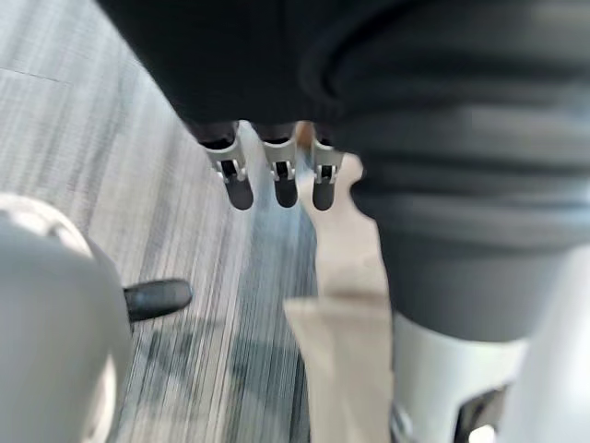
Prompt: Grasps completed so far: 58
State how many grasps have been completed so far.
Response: 58 grasps

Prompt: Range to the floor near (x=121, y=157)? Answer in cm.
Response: 58.1

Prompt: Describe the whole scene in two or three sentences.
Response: Black and white robot parts fill much of the view, with three slim, dark-tipped fingers pointing down near the top and a ribbed black section on the right. A rounded white object with a dark protruding tip sits at the left. Behind them is a grey, streaked, wood-look surface, with a pale beige strip running down the middle.

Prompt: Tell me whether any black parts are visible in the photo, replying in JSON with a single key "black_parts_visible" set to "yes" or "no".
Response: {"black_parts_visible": "yes"}

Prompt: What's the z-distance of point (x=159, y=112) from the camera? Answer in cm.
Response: 63.6

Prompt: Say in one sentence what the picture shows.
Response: A close-up view of black and white robot hardware with small dark-tipped fingers above a grey, streaked surface.

